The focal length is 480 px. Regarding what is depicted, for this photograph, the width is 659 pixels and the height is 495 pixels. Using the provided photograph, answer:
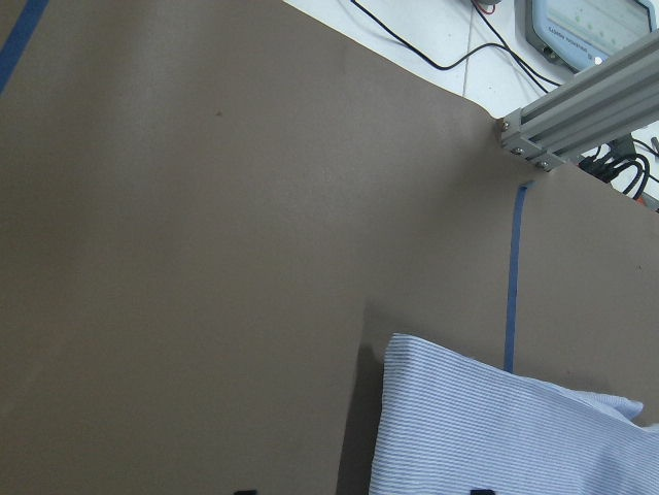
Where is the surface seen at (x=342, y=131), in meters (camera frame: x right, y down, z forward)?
(0.009, -0.092, 0.370)

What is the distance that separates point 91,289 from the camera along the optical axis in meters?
0.263

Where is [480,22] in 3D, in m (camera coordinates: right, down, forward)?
(0.207, -0.314, 0.658)

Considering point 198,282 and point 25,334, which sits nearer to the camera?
point 25,334

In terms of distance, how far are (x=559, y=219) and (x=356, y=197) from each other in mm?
230

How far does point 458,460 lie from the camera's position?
337 mm

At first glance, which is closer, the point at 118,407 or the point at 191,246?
the point at 118,407

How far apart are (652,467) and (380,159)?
38.1 centimetres

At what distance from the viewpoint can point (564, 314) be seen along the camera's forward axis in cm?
44.0

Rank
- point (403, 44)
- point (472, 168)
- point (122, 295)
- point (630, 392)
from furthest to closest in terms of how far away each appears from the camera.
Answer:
point (403, 44) → point (630, 392) → point (472, 168) → point (122, 295)

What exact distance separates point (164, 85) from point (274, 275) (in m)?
0.143

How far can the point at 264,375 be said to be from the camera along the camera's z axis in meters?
0.297

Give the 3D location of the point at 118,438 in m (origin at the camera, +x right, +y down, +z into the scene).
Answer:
(-0.112, 0.100, 0.253)

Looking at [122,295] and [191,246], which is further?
[191,246]

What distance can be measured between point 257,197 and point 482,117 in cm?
24.4

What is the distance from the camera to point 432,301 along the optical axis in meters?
0.373

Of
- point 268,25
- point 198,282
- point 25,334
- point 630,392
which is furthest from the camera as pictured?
point 630,392

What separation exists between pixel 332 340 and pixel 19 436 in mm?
181

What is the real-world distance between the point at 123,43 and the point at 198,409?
23.2 centimetres

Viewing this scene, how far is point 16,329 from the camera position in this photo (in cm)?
24.3

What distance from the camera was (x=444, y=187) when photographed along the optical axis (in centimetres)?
40.6

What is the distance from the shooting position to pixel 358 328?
337 millimetres

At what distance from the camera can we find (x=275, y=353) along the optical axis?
0.304m
